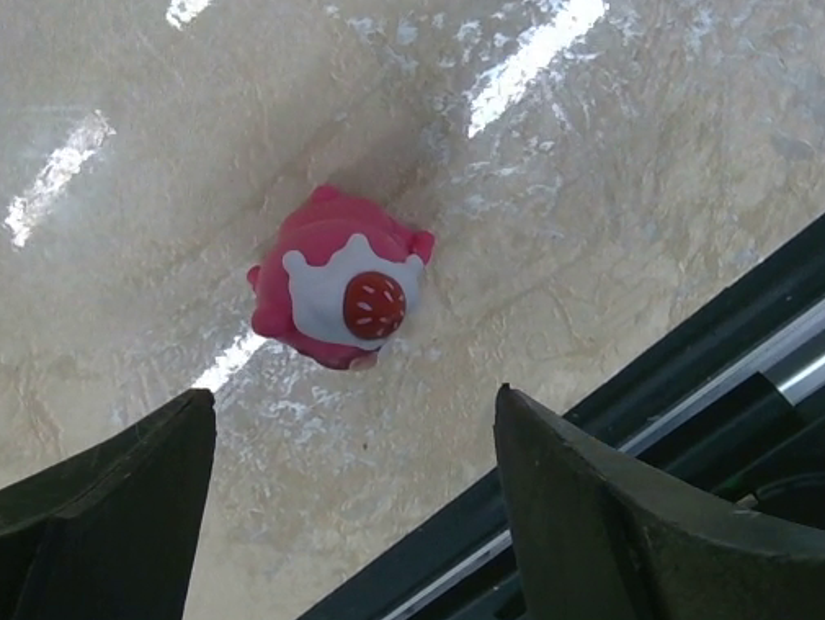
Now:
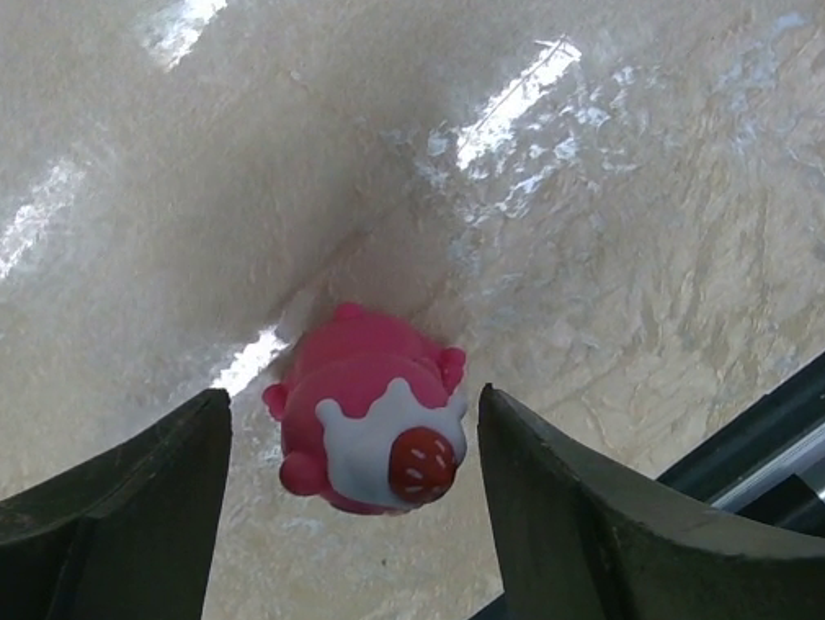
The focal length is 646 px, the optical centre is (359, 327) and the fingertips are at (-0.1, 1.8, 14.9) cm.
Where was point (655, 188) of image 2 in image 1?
[615, 78]
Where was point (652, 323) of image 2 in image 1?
[615, 213]
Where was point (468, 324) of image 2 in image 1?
[439, 212]
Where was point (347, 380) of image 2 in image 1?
[313, 236]
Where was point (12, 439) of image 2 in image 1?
[22, 319]
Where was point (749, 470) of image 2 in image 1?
[718, 369]
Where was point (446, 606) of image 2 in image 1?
[425, 491]
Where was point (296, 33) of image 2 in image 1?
out of view
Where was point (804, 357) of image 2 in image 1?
[763, 250]
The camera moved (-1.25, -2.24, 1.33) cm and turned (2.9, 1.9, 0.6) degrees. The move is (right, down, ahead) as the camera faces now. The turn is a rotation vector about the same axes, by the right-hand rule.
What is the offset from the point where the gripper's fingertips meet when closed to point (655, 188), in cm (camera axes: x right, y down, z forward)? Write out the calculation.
Match in image 1: (615, 78)
Lens distortion: small
With the camera's turn undone = (615, 78) rotated by (-2.9, -1.9, -0.6) degrees = (584, 115)
Shift in y = 115 − 188 = -73 px
Pixels from centre = 115 − 327 = -212 px
Depth = (focal length × move down − pixels from centre × move ahead) / shift = (646 × (-2.24) − (-212) × 1.33) / (-73) = (-1447.04 − (-281.96)) / (-73) = -1165.08 / (-73) = 16.0 cm
Right of the camera = (x − centre x) × depth / focal length = (655 − 359) × 16.0 / 646 = 7.3 cm
Down from the camera = (y − centre y) × depth / focal length = (188 − 327) × 16.0 / 646 = -3.4 cm
Offset = (right, down, depth) − fingertips = (7.3, -3.4, 16.0) − (-0.1, 1.8, 14.9) = (7.4, -5.2, 1.1) cm
Would the fingertips close on that exact spot? no
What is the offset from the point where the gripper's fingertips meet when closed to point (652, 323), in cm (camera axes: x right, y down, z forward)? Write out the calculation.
Match in image 1: (615, 213)
Lens distortion: small
With the camera's turn undone = (615, 213) rotated by (-2.9, -1.9, -0.6) degrees = (588, 245)
Shift in y = 245 − 323 = -78 px
Pixels from centre = 245 − 327 = -82 px
Depth = (focal length × move down − pixels from centre × move ahead) / shift = (646 × (-2.24) − (-82) × 1.33) / (-78) = (-1447.04 − (-109.06)) / (-78) = -1337.98 / (-78) = 17.2 cm
Right of the camera = (x − centre x) × depth / focal length = (652 − 359) × 17.2 / 646 = 7.8 cm
Down from the camera = (y − centre y) × depth / focal length = (323 − 327) × 17.2 / 646 = -0.1 cm
Offset = (right, down, depth) − fingertips = (7.8, -0.1, 17.2) − (-0.1, 1.8, 14.9) = (7.9, -1.9, 2.3) cm
Would the fingertips close on that exact spot? no
